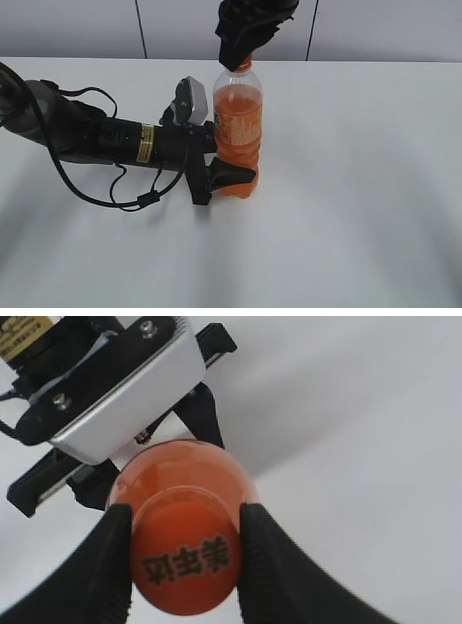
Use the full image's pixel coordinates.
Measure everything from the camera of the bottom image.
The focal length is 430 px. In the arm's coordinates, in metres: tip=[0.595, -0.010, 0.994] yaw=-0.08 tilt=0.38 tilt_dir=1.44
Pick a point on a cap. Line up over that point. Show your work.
Cap: at (185, 561)
Going straight down, the gripper lands at: (187, 538)
Offset right in the image ≈ -0.001 m
Offset up in the image ≈ -0.001 m
Image right, in the arm's axes = (cos(yaw), sin(yaw)) = (cos(-0.08), sin(-0.08)) = (0.997, -0.080)
Image up, in the arm's axes = (-sin(yaw), cos(yaw)) = (0.080, 0.997)
Move = offset right × image right + offset up × image up = -0.001 × (0.997, -0.080) + (-0.001) × (0.080, 0.997) = (-0.001, -0.001) m
Target = tip + move = (0.595, -0.010) + (-0.001, -0.001) = (0.594, -0.011) m
Length of the move = √((-0.001)² + (-0.001)²) = 0.001 m
Already lined up (within 0.02 m)? 0.001 < 0.02, so yes
